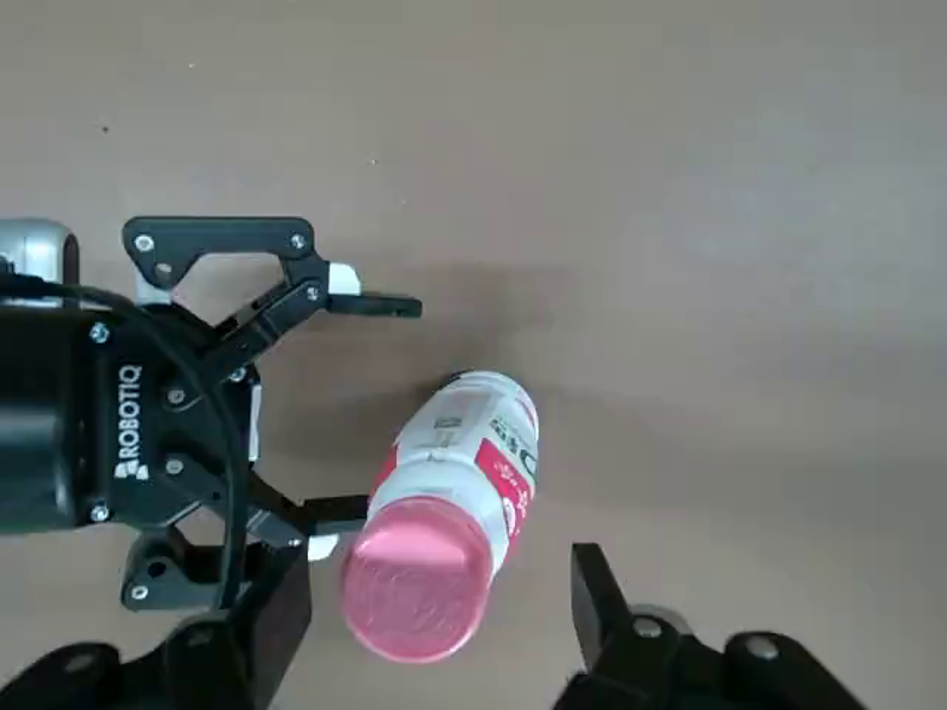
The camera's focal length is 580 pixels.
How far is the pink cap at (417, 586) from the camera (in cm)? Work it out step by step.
Physical span ≈ 4.1 cm
Edges: (417, 497), (417, 661)
Span in the image = 661 - 497 = 164 px
Distance from the camera = focal length · physical span / span in the image = 580 · 4.1 / 164 = 14.5 cm
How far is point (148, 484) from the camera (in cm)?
18.1
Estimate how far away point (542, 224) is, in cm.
32.8
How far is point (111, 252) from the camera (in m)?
0.358
